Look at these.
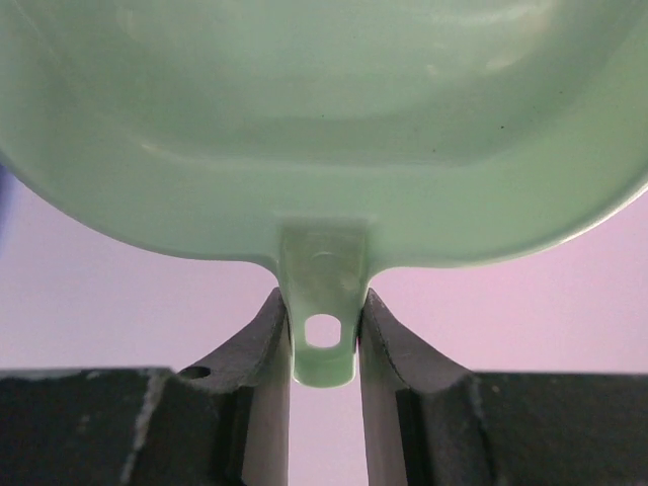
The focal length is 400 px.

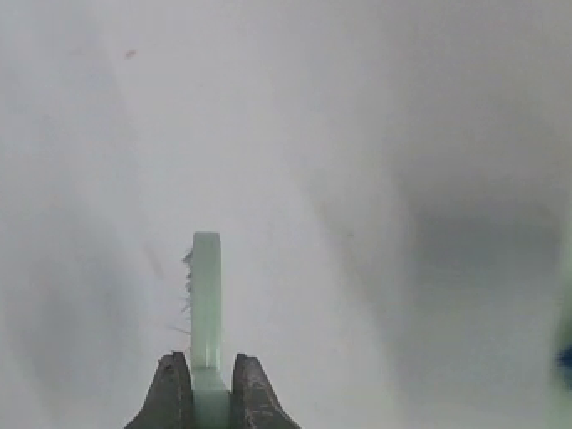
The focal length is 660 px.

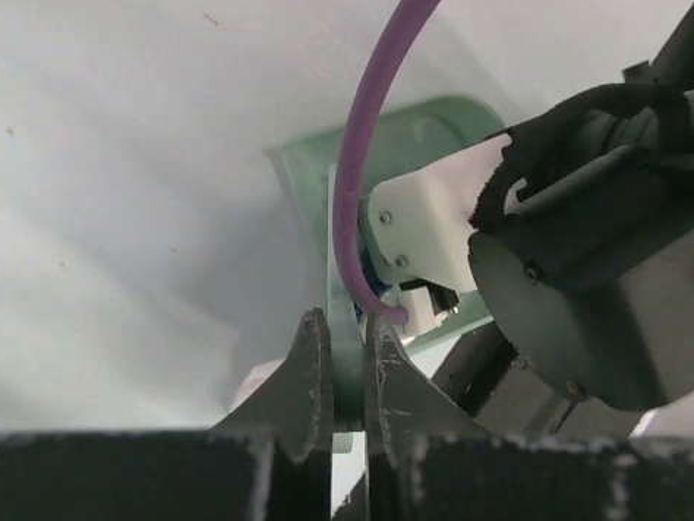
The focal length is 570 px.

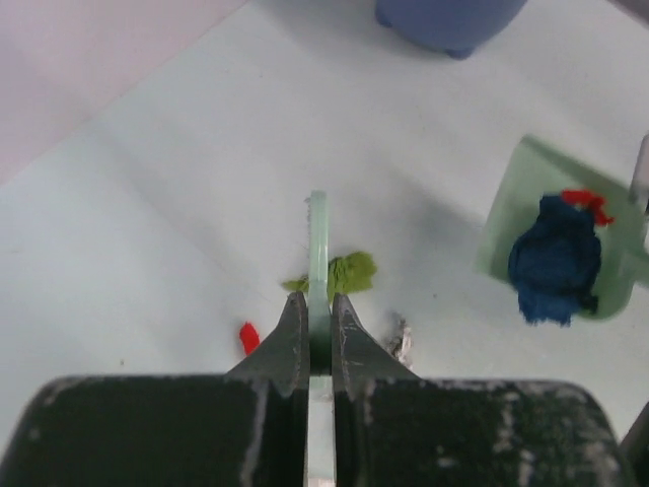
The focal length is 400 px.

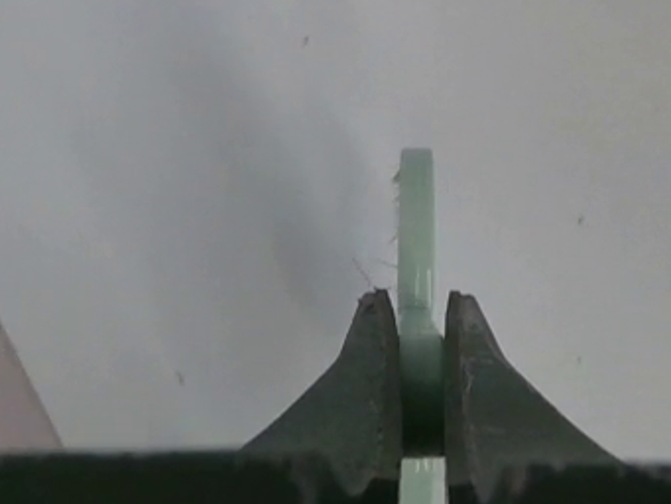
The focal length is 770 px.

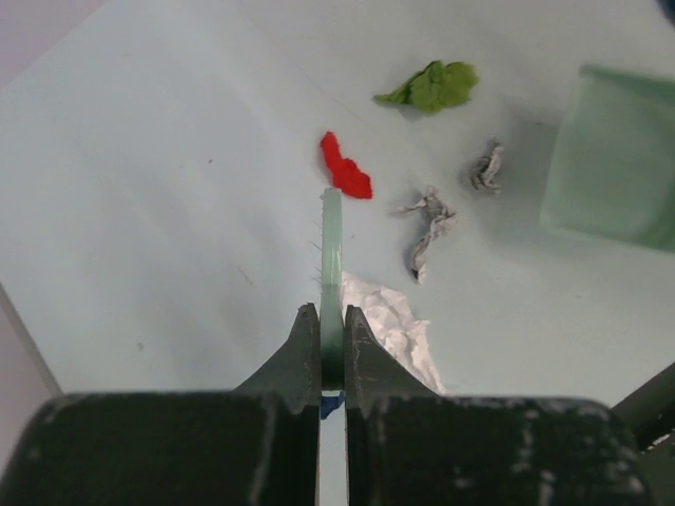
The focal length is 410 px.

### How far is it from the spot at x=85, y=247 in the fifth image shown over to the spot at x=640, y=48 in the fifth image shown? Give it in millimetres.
353

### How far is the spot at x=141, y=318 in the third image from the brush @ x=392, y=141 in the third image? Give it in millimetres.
174

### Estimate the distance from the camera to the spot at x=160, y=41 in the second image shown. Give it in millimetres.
427

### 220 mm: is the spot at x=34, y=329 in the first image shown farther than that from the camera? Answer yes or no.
yes

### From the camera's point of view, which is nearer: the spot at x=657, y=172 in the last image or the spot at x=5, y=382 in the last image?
spot at x=657, y=172 in the last image

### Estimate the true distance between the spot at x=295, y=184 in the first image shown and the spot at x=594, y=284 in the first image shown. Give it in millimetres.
338

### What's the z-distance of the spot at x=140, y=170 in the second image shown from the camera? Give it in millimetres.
415

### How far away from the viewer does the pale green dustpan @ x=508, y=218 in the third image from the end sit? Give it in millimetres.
349

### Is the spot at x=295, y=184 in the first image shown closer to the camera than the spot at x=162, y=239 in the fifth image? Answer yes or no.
yes

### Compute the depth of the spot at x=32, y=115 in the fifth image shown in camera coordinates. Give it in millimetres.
519

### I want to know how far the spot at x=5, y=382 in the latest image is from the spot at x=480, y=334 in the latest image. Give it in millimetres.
515

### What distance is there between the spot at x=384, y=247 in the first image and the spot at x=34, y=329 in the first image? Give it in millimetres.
281

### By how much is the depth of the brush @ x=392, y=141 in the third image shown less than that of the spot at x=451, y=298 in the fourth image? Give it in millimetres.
111

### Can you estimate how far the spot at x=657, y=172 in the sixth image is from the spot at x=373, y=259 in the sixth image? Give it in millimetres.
260

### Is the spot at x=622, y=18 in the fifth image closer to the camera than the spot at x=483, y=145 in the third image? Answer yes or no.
no

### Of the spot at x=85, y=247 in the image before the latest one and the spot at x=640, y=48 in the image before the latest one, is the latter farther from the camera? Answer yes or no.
no

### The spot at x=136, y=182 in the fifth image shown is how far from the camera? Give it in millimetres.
490

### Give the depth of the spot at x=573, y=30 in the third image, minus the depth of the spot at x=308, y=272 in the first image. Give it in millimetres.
252

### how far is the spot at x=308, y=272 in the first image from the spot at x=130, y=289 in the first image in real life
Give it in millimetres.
223

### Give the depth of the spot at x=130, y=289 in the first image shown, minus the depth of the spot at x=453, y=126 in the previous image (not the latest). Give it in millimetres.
-106

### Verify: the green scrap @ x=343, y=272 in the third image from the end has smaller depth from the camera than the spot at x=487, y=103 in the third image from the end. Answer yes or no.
yes

